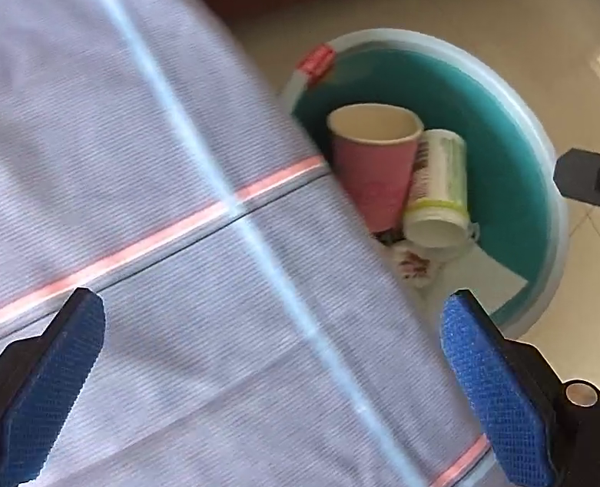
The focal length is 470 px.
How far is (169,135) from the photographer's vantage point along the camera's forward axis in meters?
0.183

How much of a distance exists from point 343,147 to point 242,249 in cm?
17.4

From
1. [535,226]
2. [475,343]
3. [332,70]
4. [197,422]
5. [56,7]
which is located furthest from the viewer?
[535,226]

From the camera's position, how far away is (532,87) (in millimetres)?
997

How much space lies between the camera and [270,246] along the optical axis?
0.603 feet

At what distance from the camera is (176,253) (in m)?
0.173

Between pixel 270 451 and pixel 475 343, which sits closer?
pixel 475 343

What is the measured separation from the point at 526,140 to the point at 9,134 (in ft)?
1.145

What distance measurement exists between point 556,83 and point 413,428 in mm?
1154

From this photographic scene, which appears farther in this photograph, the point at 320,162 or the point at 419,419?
the point at 320,162

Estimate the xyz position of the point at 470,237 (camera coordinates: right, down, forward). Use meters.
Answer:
(0.151, -0.002, 0.401)

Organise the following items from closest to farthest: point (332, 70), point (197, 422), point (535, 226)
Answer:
point (197, 422) < point (332, 70) < point (535, 226)

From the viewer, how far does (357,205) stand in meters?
0.359

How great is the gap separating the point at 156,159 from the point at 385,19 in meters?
0.865

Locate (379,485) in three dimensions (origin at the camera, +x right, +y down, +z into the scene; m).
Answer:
(0.033, 0.099, 0.171)

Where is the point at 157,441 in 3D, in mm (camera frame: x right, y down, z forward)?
(-49, 72, 153)

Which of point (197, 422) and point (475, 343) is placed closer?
point (475, 343)

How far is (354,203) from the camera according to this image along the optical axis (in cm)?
35.8

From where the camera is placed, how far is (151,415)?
0.154 meters

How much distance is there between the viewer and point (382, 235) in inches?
14.90

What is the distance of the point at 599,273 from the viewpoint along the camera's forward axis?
910mm

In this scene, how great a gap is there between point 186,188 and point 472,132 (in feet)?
0.930

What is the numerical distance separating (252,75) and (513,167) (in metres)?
0.251
